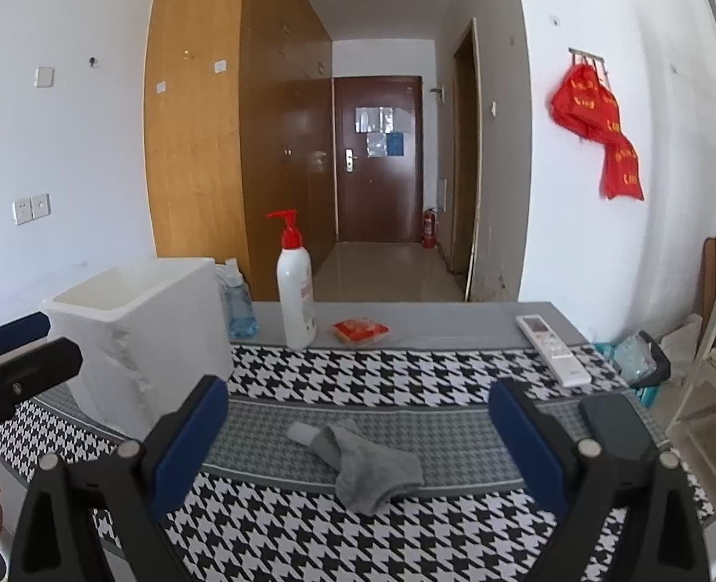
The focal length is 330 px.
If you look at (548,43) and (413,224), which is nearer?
(548,43)

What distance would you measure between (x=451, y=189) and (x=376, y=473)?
9.725 ft

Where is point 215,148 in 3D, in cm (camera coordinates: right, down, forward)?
(-67.6, -67.4, 135.6)

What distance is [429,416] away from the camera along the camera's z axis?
0.34 meters

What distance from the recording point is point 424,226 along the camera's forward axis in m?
3.77

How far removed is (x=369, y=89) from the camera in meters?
3.36

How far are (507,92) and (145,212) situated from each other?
6.445 feet

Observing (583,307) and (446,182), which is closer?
(583,307)

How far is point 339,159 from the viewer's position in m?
3.72

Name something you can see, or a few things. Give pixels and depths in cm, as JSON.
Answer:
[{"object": "grey sock", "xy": [376, 468], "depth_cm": 24.8}, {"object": "pump bottle", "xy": [297, 291], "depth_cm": 44.8}, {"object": "houndstooth table mat", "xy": [335, 560], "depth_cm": 19.0}]

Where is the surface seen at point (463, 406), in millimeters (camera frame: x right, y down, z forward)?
(122, 134, 355)

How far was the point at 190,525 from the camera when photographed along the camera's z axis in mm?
205

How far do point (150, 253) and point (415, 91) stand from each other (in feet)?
10.88

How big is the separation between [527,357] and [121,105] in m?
1.86

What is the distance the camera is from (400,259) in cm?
338.1

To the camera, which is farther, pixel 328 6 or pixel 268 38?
pixel 328 6

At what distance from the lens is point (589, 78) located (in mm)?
894

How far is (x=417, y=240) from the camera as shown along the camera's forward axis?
400.6cm
